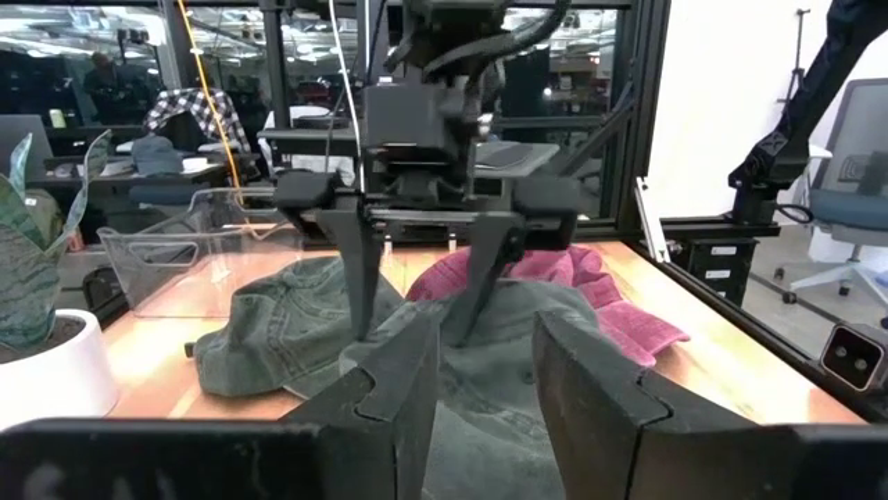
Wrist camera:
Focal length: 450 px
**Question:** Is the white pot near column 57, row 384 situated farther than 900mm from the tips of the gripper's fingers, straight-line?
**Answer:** No.

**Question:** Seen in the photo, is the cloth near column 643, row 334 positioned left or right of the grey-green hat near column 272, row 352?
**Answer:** Right.

